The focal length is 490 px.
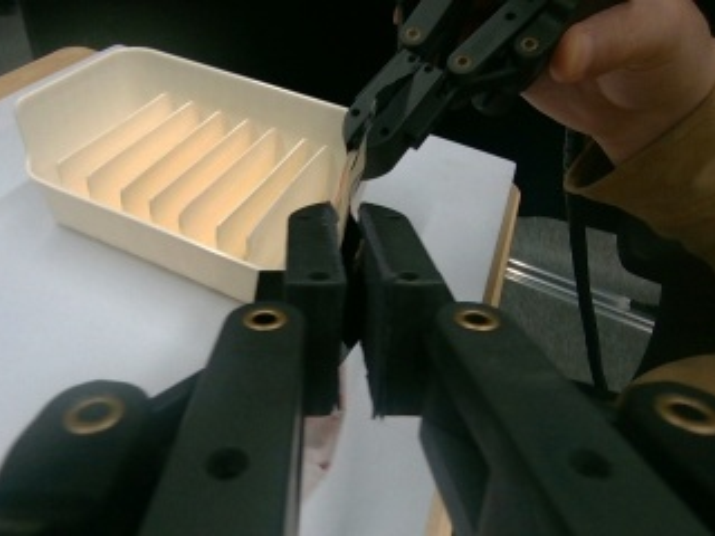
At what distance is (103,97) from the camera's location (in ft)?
1.217

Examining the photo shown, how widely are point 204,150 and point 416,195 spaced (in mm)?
192

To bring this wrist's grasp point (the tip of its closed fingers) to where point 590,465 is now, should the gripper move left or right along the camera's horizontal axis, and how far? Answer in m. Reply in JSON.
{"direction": "right", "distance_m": 0.030}

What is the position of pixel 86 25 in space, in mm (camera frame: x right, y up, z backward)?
(-689, 617, -1166)

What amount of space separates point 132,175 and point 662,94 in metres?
0.325

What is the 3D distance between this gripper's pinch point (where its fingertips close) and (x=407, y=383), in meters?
0.036

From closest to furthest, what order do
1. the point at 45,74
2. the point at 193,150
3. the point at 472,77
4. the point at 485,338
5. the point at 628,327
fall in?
the point at 485,338, the point at 472,77, the point at 193,150, the point at 45,74, the point at 628,327

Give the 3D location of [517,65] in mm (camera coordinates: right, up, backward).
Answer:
(56, 72, -177)

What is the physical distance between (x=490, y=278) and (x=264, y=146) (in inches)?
8.07

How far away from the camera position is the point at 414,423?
0.293 metres

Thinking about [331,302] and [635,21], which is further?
[635,21]

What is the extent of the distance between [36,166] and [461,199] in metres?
0.351

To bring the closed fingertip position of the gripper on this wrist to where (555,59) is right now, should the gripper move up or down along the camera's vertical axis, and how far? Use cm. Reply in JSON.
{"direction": "up", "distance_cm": 7.0}

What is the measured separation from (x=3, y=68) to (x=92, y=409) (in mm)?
2262

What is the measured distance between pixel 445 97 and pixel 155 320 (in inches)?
9.18

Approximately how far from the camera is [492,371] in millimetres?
64

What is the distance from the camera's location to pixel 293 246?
0.094 m

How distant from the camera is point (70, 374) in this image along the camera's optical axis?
0.899ft

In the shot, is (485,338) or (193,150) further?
(193,150)

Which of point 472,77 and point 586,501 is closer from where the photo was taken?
point 586,501

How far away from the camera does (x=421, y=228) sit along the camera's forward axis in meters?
0.421

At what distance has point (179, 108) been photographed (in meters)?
0.397

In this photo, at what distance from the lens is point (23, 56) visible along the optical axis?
1.810 m

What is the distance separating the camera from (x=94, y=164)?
340mm

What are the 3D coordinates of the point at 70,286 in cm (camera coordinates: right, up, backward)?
(-19.9, -1.3, -31.8)

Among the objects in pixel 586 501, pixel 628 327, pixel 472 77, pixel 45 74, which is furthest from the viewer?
pixel 628 327

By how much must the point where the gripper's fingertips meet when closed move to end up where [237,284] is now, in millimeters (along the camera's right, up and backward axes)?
(-73, -15, -203)
